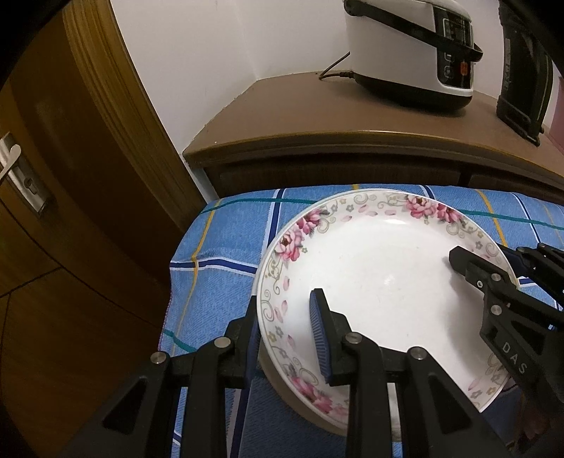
In camera coordinates, the rose-rimmed white ceramic plate seen at x=381, y=282 has a depth of 142 mm.
The rose-rimmed white ceramic plate seen at x=381, y=282 and point x=141, y=243 sit about 338 mm from each other.
By my estimate, point x=198, y=227 is 229 mm from the camera.
The camera depth at point x=464, y=276 is 122 mm.
